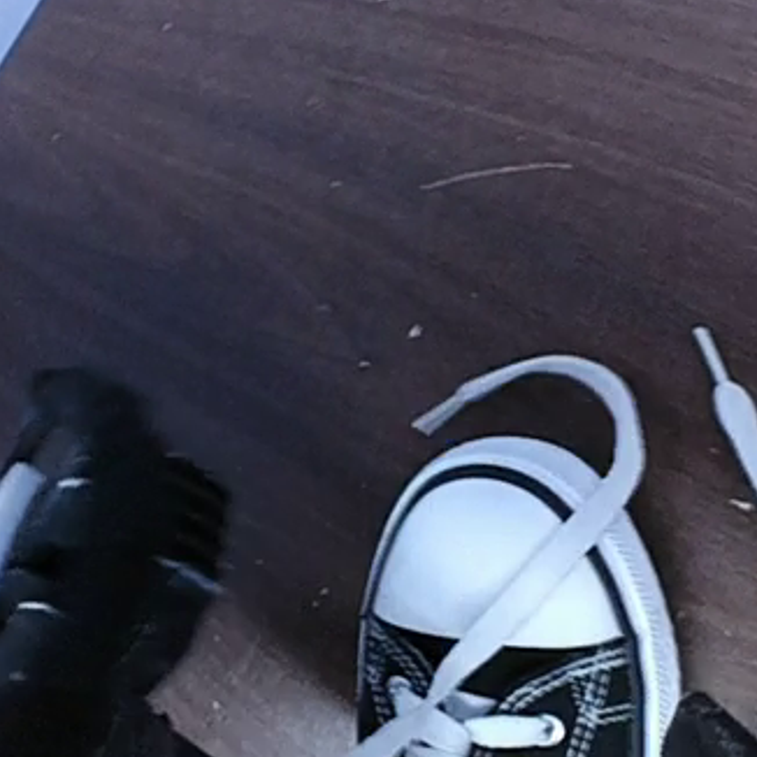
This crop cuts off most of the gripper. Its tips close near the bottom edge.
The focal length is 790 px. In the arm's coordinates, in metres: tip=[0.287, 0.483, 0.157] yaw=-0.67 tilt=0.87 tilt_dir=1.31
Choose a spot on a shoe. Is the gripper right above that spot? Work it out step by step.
Shoe: at (516, 630)
Going straight down, the gripper lands at: (597, 671)
Offset right in the image ≈ -0.019 m
Offset up in the image ≈ 0.011 m
Image right, in the arm's axes = (cos(yaw), sin(yaw)) = (cos(-0.67), sin(-0.67)) = (0.784, -0.621)
Image up, in the arm's axes = (-sin(yaw), cos(yaw)) = (0.621, 0.784)
Move = offset right × image right + offset up × image up = -0.019 × (0.784, -0.621) + 0.011 × (0.621, 0.784) = (-0.008, 0.020) m
New position = tip + move = (0.287, 0.483) + (-0.008, 0.020) = (0.279, 0.503) m
Length of the move = √((-0.008)² + 0.020²) = 0.022 m
Lined up (within 0.02 m)? 0.022 ≥ 0.02, so no
